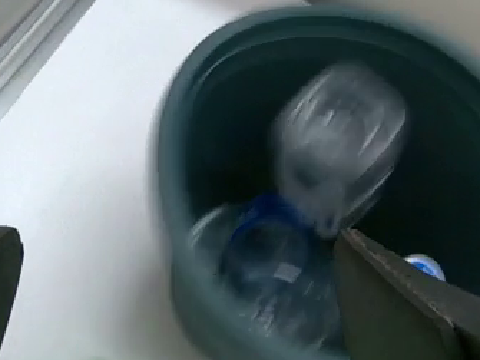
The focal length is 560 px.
Input: The gripper tips — how far from the blue-labelled bottle at (270, 266) (cm)? Leave out the unit.
Output: 21.7
